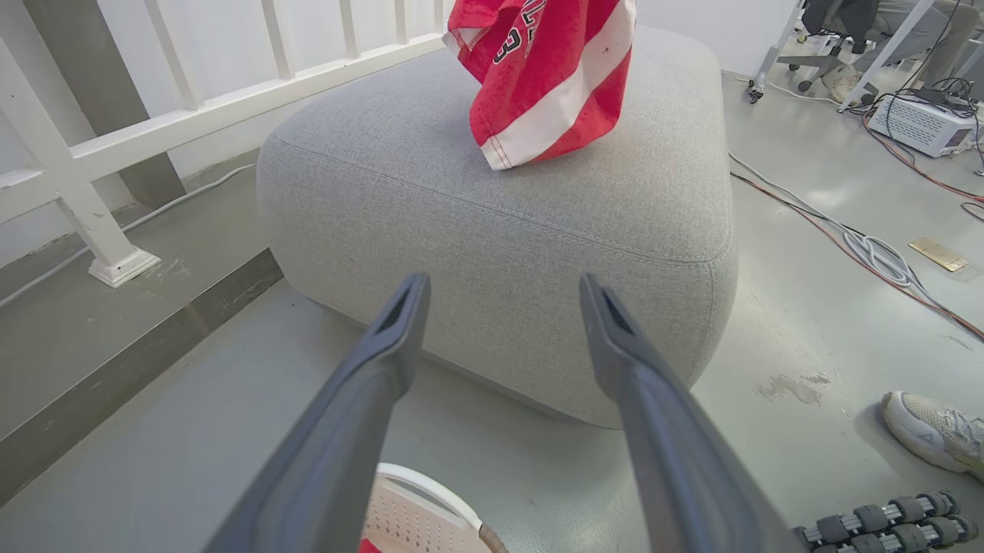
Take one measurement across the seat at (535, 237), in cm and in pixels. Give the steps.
Physical size ≈ 50.5 cm
Edge pixels: (306, 295), (731, 188)
Apparent size = sqrt((731 - 306)^2 + (295 - 188)^2) = 438 px
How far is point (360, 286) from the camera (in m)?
0.419
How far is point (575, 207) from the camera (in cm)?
32.1
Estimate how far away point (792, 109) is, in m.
1.787
